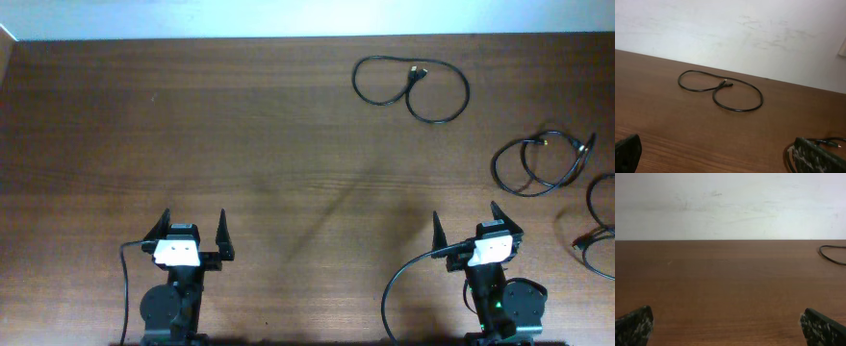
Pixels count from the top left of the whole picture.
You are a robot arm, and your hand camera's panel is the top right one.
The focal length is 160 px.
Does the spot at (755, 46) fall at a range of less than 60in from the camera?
yes
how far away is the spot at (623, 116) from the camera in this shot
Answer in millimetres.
319mm
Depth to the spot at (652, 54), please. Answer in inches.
24.6in
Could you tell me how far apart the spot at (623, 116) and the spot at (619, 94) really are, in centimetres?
9.1cm
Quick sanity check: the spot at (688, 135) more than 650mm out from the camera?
no
